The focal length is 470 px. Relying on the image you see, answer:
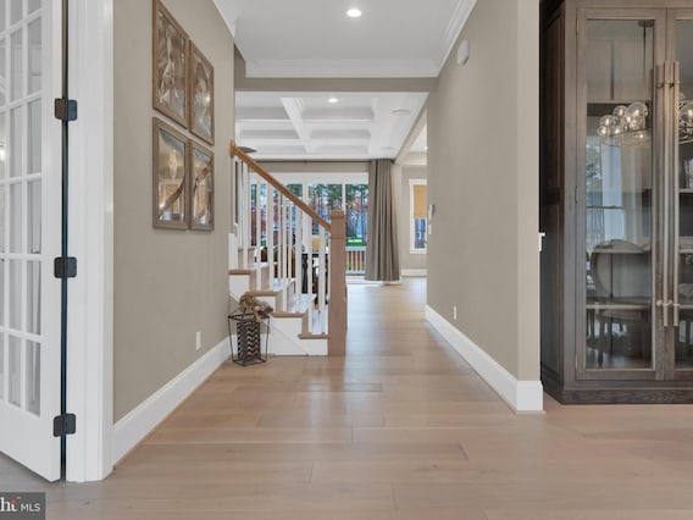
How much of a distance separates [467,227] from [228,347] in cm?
226

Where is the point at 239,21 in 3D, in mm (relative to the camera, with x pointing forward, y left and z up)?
(4166, 942, 2107)

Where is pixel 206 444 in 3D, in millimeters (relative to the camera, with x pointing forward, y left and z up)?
(2283, 675, -894)

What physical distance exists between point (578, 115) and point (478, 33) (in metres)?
1.16

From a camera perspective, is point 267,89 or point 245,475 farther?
point 267,89

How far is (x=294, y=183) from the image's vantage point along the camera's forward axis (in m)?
11.4

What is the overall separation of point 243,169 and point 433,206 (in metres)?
2.24

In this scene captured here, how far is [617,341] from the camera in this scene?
2906 millimetres

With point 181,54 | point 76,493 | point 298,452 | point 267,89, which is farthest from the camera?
point 267,89

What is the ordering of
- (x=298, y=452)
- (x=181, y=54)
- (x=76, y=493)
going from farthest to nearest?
(x=181, y=54)
(x=298, y=452)
(x=76, y=493)

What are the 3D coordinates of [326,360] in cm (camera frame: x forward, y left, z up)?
(398, 17, -85)

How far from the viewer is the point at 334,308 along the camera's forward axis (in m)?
4.12

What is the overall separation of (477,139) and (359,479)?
2640 millimetres

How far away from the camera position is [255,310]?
3889 mm

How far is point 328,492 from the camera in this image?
1848mm

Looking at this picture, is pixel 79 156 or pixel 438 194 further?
pixel 438 194

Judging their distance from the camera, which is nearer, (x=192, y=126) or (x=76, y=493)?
(x=76, y=493)

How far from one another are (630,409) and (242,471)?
2269 mm

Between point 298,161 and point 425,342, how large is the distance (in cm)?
744

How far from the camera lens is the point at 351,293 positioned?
8984mm

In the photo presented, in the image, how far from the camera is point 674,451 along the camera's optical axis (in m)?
2.20

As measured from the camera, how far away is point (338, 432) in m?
2.44

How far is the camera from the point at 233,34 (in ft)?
13.9
